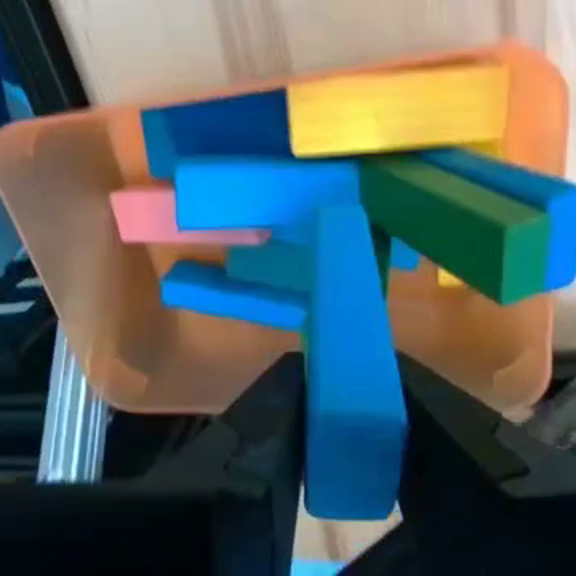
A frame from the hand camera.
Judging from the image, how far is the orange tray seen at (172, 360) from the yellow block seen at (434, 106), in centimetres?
About 16.7 centimetres.
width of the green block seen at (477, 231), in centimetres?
About 2.4 centimetres.
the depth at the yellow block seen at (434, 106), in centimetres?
About 15.9 centimetres.
